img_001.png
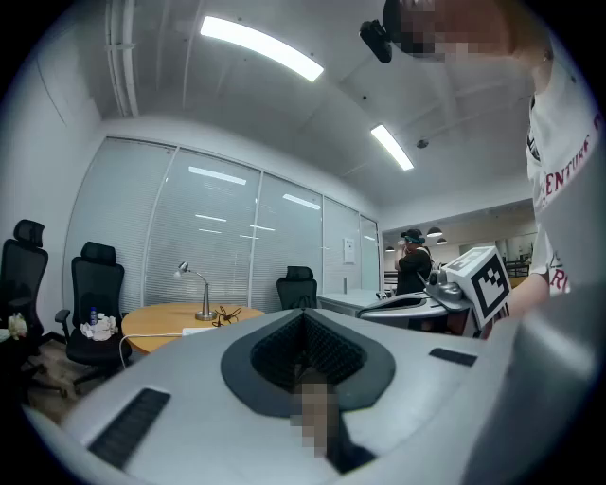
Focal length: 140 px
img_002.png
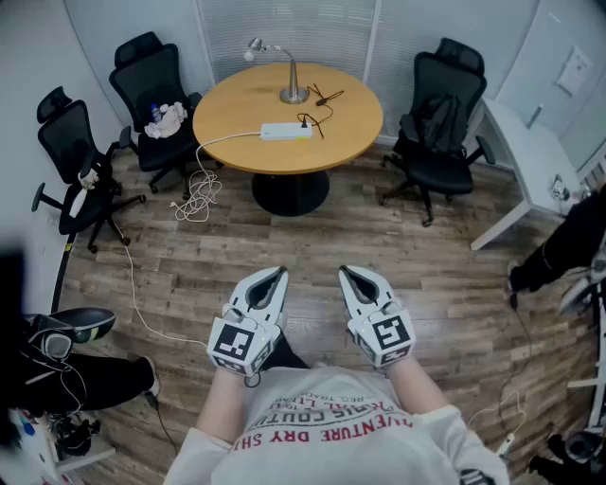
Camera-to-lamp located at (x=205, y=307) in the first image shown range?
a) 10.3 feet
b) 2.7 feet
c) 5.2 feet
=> b
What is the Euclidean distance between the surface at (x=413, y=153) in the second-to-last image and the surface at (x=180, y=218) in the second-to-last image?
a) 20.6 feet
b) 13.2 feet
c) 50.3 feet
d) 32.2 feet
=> b
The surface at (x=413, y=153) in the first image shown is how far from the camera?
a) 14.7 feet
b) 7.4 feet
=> b
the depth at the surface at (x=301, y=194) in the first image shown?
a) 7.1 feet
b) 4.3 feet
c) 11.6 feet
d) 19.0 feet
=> a
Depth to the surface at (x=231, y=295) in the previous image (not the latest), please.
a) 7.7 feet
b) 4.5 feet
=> b
